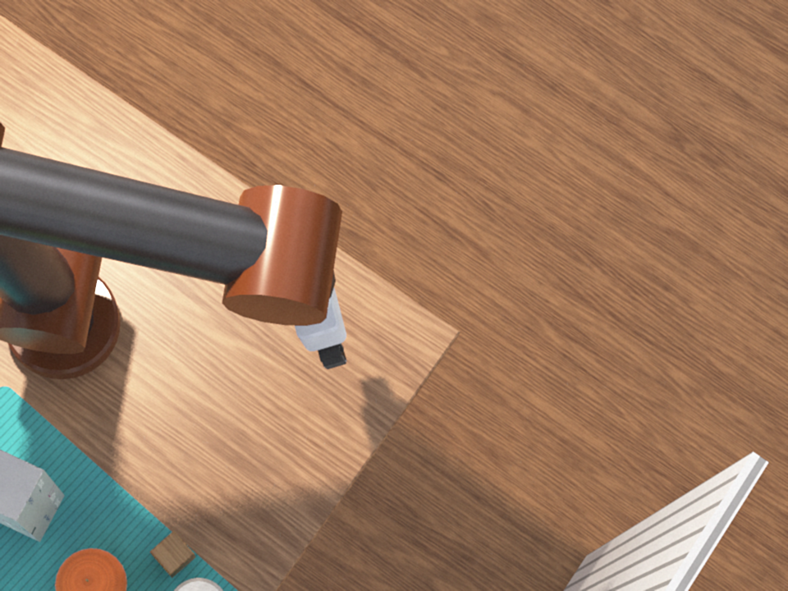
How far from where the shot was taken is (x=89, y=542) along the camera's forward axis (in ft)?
6.18

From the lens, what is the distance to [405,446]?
2.68m

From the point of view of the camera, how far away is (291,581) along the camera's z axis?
260.4 centimetres

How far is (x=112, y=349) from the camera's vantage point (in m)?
1.94

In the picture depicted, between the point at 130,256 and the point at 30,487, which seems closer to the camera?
the point at 130,256

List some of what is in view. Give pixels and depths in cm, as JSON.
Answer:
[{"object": "cube", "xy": [172, 554], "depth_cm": 185.0}]

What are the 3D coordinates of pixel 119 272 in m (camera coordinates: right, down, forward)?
(-0.338, -0.028, 1.976)

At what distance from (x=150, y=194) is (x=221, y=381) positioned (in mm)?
472

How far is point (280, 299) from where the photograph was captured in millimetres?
1549

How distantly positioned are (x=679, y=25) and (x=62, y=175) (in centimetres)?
170.7

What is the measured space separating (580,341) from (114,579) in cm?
116.1

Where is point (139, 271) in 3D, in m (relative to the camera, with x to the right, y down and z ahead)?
(-0.314, -0.030, 1.978)

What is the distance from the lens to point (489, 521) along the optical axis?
2.65m

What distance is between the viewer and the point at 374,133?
2.83 meters

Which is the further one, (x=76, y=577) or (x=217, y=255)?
(x=76, y=577)

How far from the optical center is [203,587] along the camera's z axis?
1758 millimetres

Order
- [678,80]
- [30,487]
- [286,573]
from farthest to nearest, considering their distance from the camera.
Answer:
1. [678,80]
2. [286,573]
3. [30,487]

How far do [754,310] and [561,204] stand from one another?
1.258 feet
